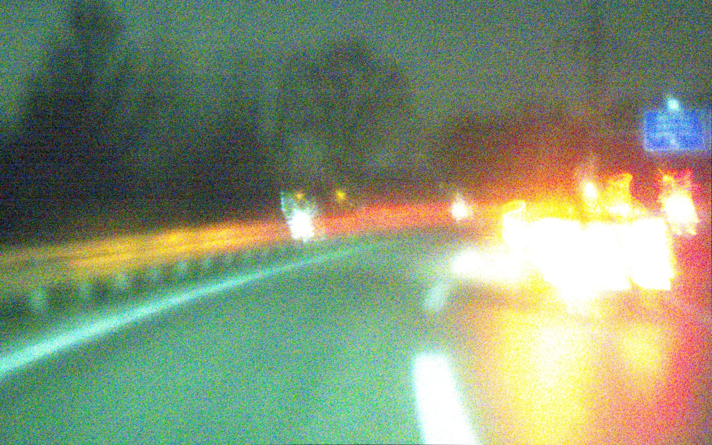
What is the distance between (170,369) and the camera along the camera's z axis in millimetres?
11576

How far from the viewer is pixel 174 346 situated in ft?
43.7

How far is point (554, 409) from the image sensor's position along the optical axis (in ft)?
32.3

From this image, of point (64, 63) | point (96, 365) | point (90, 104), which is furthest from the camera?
point (64, 63)

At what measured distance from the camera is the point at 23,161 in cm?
3037

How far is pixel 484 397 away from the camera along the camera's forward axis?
10.3 m

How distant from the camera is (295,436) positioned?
27.8ft

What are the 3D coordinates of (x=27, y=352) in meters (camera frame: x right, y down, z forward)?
(-3.24, 1.32, 12.62)

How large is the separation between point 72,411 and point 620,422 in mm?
3974

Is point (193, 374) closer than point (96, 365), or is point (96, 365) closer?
point (193, 374)

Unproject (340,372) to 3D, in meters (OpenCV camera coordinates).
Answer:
(-0.12, 1.41, 11.65)

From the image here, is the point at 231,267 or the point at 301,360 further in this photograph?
the point at 231,267

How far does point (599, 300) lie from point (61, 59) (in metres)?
29.1

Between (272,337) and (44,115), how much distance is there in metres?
22.6

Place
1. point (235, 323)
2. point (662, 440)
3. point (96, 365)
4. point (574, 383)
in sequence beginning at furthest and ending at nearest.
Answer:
point (235, 323) → point (96, 365) → point (574, 383) → point (662, 440)

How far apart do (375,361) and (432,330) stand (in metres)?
3.06

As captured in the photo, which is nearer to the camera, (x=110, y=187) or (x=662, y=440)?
(x=662, y=440)

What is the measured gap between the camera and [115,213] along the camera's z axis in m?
30.7

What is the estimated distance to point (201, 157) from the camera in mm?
43621

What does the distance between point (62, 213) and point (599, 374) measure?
20.5 m

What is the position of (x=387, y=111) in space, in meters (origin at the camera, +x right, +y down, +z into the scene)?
(1.71, -5.32, 63.75)

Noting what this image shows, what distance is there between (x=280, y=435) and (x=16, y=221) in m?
26.4

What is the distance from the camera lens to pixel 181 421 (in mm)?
8813
